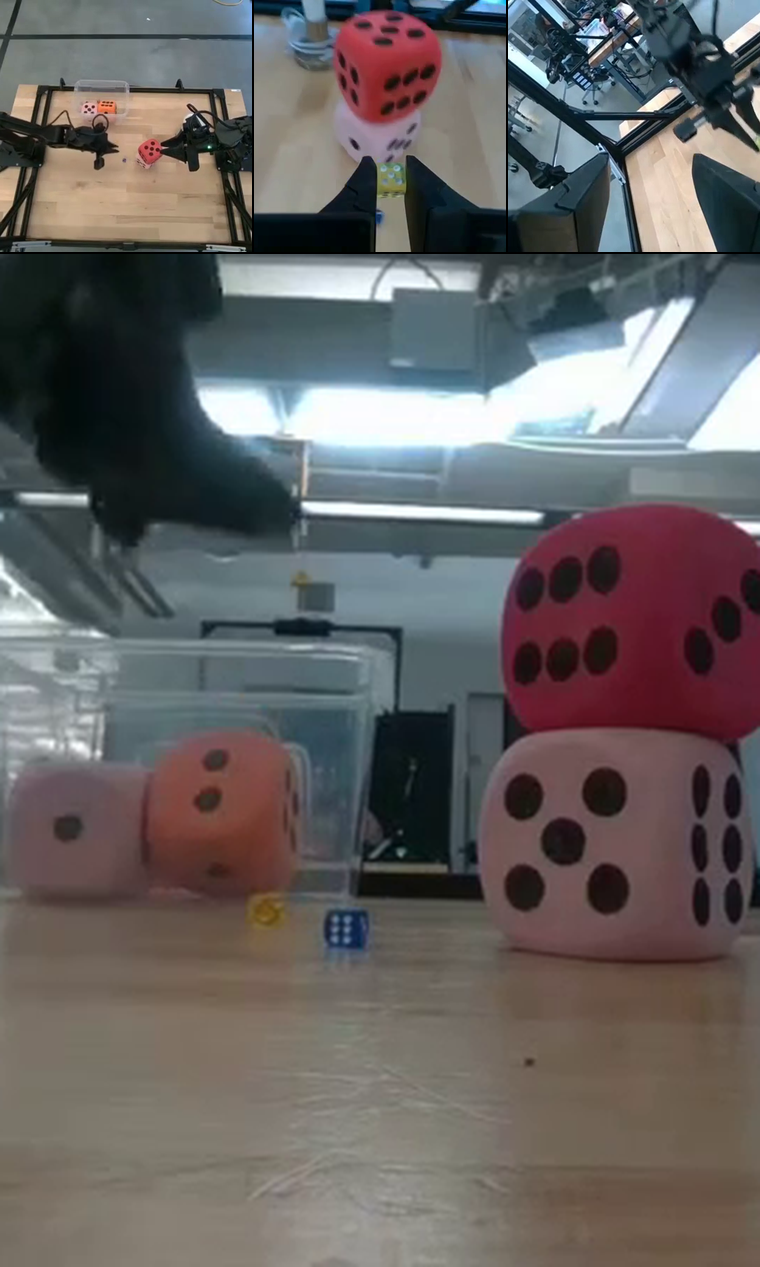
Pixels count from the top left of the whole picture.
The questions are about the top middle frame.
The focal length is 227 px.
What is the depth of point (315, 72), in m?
0.415
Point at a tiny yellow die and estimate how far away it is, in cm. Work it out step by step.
Location: (391, 179)
Endpoints: (391, 162), (391, 196)
Apparent size = 196 − 162 = 34 px
Real size ≈ 1.4 cm
Depth = focal length × real size ÷ apparent size = 227 × 1.4 ÷ 34 = 9.3 cm
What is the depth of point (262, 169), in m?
0.287
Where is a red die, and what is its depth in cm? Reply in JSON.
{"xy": [387, 66], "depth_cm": 18.1}
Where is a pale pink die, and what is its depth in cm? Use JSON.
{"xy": [375, 136], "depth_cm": 23.7}
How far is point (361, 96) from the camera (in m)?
0.202
